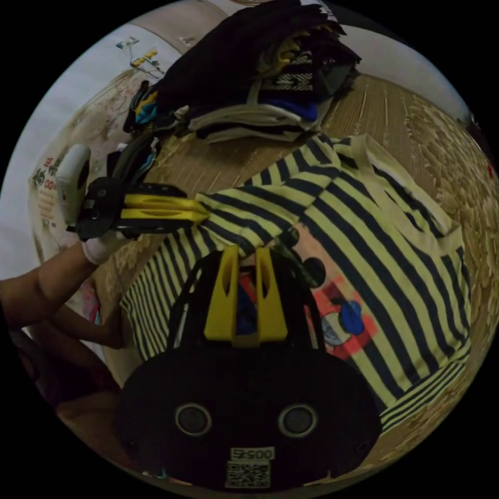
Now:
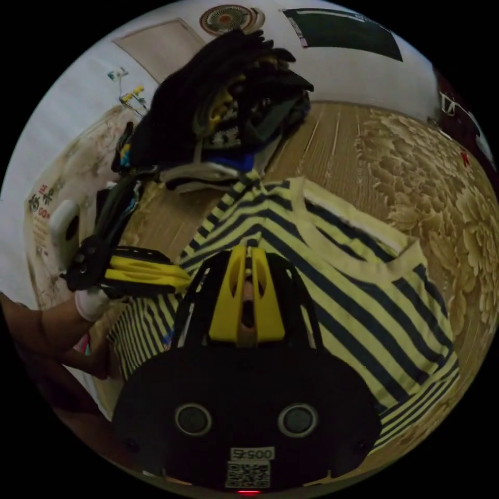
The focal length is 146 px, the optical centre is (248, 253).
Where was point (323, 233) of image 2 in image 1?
[390, 198]
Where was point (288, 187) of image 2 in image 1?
[350, 145]
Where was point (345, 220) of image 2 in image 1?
[408, 190]
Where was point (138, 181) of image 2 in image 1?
[155, 138]
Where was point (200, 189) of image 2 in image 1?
[239, 138]
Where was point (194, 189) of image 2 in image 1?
[231, 138]
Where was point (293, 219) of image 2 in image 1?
[360, 178]
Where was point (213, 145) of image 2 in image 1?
[277, 87]
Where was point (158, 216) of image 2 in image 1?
[184, 169]
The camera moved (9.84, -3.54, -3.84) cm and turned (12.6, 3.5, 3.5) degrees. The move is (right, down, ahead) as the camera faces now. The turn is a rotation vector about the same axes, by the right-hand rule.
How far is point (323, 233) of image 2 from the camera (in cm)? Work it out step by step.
Same point in image 1: (390, 198)
Lens distortion: too large to triangulate
Estimated depth ≈ 24.9 cm
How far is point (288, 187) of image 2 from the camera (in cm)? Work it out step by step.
Same point in image 1: (350, 145)
Lens distortion: too large to triangulate
Estimated depth ≈ 30.4 cm
